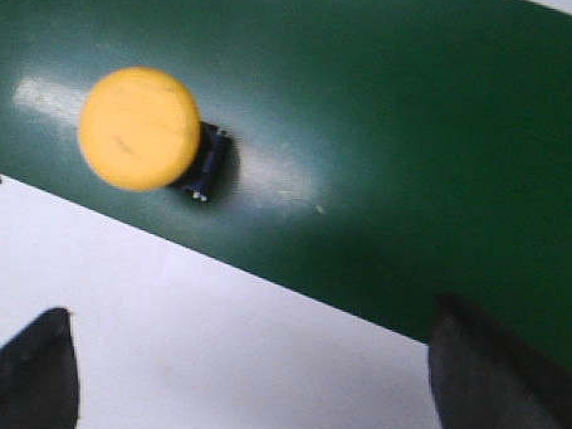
> Guess how far point (317, 118) is from the lens.
[A] 122.2 cm
[B] 25.7 cm
[C] 56.1 cm
[D] 11.8 cm
B
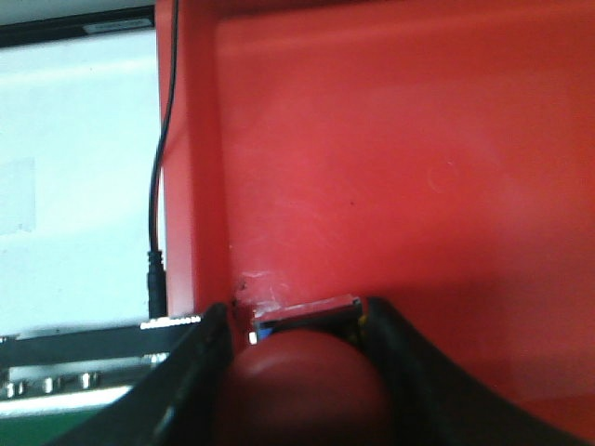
> Guess how far point (180, 90) is from the lens.
[A] 5.2 cm
[B] 47.0 cm
[C] 22.6 cm
[D] 10.9 cm
C
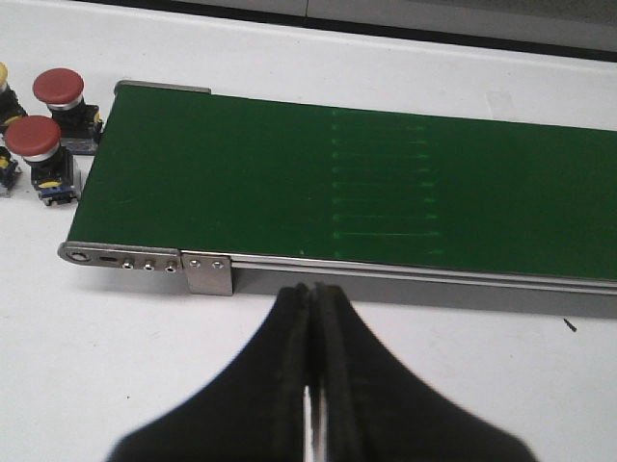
> Guess how far point (452, 345) is from the lens.
[A] 38.1 cm
[B] 19.3 cm
A
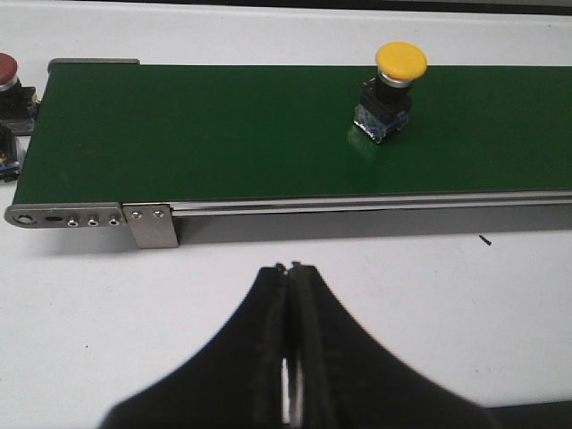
> Guess how far point (387, 38) is from the lens.
[A] 100.2 cm
[B] 56.5 cm
B
